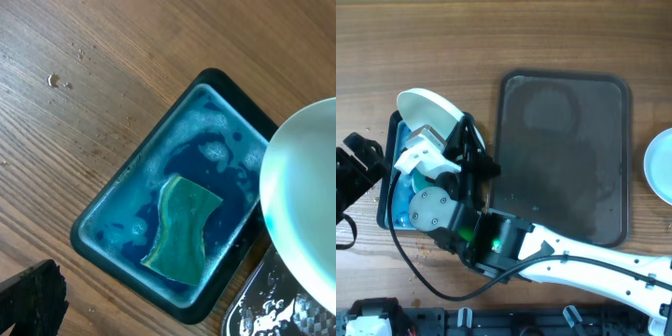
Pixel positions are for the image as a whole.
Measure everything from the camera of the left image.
1. what is distance of the spot at pixel (175, 180) to the camera
A. 103.8 cm
B. 38.3 cm
C. 63.0 cm
B
2. Is the green sponge @ (183, 231) less than 70 cm away from where the picture was taken?
A. No
B. Yes
B
3. What distance is the basin @ (115, 210) from the camera at?
A. 36.6 cm
B. 20.5 cm
A
4. Verify: the spot at pixel (269, 93) has smaller depth from the camera than the spot at pixel (12, 102).
A. Yes
B. No
B
